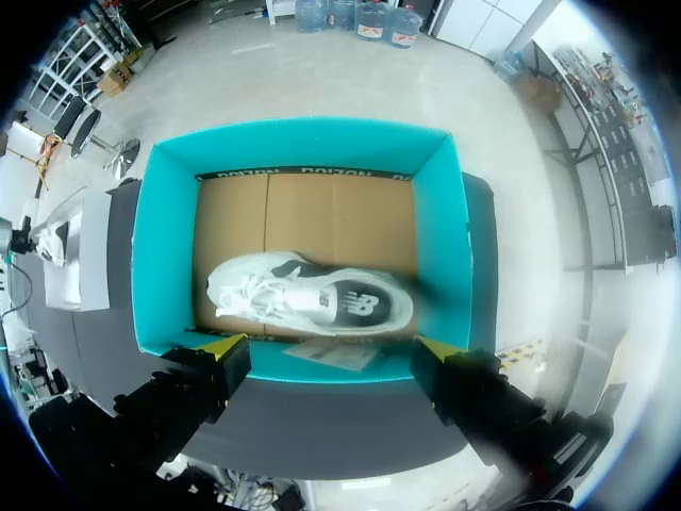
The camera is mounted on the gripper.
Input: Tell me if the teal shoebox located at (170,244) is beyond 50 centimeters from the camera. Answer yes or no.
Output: no
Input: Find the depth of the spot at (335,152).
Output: 29.3 centimeters
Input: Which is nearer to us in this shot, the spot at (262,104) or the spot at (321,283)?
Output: the spot at (321,283)
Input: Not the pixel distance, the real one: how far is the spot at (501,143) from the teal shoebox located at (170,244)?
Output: 73.9 centimeters
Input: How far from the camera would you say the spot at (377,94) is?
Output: 38.4 centimeters
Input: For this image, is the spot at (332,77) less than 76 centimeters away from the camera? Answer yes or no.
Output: yes
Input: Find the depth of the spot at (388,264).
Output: 35.7 centimeters
